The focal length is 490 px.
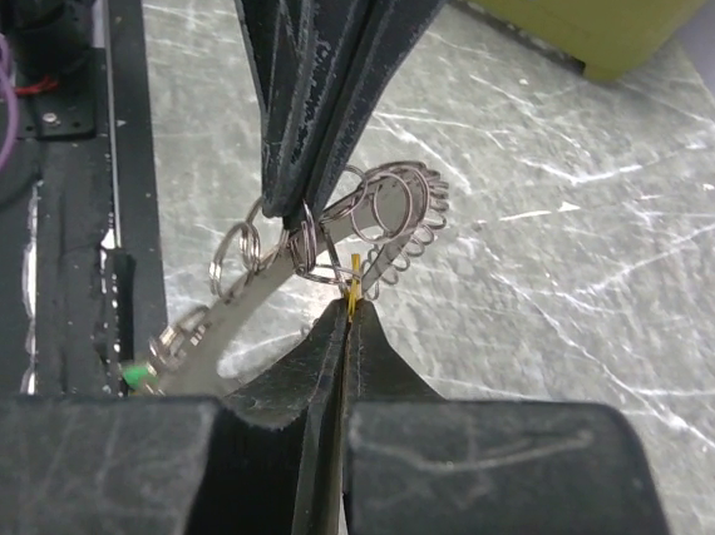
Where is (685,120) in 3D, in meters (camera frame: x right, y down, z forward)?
(0.420, -0.188, 0.610)

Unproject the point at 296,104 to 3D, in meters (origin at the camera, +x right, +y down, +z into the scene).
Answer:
(-0.013, -0.036, 0.108)

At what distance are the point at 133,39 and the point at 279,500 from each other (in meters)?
0.60

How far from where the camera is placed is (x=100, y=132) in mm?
482

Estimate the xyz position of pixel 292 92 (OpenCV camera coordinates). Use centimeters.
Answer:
(-1.5, -4.2, 11.6)

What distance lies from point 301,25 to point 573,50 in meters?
0.59

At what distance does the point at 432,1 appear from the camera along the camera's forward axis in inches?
3.92

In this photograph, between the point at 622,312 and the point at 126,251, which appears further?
the point at 622,312

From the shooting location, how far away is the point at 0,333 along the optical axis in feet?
1.29

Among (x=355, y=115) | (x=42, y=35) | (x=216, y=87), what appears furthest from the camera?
(x=216, y=87)

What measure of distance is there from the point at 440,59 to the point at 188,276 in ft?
1.28

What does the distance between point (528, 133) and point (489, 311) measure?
0.759ft

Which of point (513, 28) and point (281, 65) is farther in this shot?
point (513, 28)

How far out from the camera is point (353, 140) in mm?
115

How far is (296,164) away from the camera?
11.5 cm

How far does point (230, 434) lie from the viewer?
0.04 metres

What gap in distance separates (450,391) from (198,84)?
1.325 feet

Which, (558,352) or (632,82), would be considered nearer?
(558,352)

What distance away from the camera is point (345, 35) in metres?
0.10

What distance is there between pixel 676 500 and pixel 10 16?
0.70 m

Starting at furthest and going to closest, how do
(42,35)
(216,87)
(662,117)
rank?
(662,117)
(216,87)
(42,35)

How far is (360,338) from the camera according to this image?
111mm

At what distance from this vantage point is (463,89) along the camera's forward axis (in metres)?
0.57
